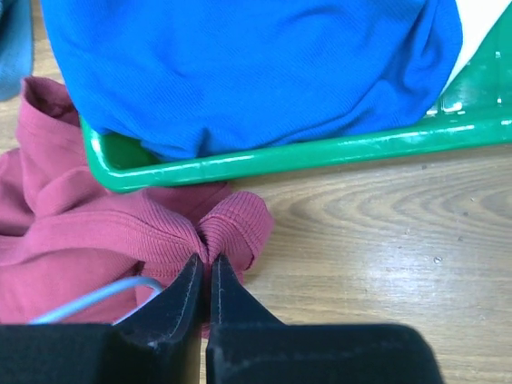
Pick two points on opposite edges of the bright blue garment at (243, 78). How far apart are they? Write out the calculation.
Actual size ~ 18.8 cm
Edges: (64, 78), (447, 78)
Size in pixels = 447 - 64 = 383 px
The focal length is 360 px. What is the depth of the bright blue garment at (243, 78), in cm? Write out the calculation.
Distance from the camera = focal length * actual size / size in pixels = 360 * 18.8 / 383 = 17.7 cm
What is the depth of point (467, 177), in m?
0.202
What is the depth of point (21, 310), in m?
0.227
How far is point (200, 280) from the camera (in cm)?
12.0
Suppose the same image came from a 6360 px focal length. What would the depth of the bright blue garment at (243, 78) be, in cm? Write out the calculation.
Distance from the camera = focal length * actual size / size in pixels = 6360 * 18.8 / 383 = 312.2 cm
